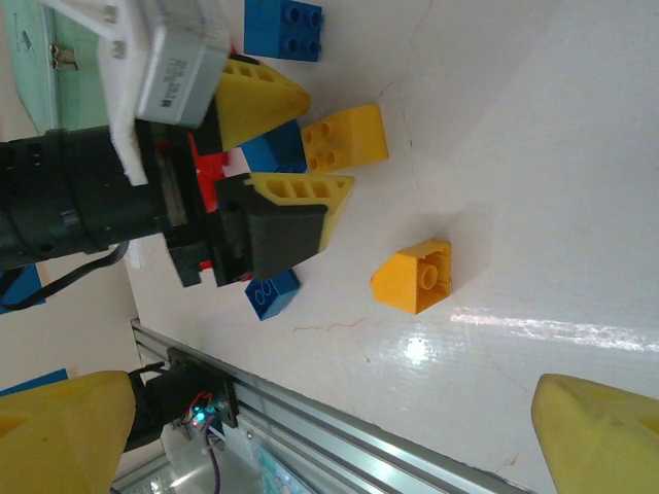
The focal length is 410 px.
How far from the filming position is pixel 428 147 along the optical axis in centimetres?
21.2

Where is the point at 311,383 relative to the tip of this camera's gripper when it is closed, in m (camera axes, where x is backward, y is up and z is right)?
(-0.257, -0.085, -0.015)

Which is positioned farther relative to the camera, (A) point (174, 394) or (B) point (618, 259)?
(A) point (174, 394)

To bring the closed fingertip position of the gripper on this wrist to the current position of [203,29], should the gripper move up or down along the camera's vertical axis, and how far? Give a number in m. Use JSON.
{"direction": "up", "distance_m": 0.103}

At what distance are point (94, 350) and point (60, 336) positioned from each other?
6.6 cm

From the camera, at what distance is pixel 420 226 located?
0.23 meters

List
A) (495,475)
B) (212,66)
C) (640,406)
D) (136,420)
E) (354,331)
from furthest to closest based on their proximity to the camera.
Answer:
(136,420)
(354,331)
(495,475)
(212,66)
(640,406)

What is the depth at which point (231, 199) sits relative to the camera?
17.0 cm

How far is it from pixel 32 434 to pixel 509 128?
0.19 meters

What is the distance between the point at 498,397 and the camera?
215 mm

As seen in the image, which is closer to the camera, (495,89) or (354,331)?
(495,89)

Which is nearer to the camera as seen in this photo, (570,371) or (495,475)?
(570,371)

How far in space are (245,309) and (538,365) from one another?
0.941 feet

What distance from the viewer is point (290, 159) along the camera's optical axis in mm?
271

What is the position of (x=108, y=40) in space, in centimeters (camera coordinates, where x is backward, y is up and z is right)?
(-13.7, 7.1, -7.5)

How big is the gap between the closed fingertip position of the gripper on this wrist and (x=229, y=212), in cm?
9.6

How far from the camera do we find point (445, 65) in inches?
7.66

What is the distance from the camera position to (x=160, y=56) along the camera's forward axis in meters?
0.13

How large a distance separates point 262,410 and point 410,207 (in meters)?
0.32

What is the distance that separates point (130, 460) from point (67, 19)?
2.521 feet

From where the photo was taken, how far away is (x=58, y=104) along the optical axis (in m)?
0.49

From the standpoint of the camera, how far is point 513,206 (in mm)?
186

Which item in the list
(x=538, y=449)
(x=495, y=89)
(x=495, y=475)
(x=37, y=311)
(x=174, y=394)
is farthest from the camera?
(x=37, y=311)

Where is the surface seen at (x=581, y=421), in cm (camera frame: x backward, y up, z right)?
(-7.7, -3.4, 4.9)

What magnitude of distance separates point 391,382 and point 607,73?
8.26 inches

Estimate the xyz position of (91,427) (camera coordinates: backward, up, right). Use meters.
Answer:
(-0.079, -0.036, -0.047)

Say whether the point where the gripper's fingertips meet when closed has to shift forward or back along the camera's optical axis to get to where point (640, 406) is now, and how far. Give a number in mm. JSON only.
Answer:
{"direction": "back", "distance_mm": 20}
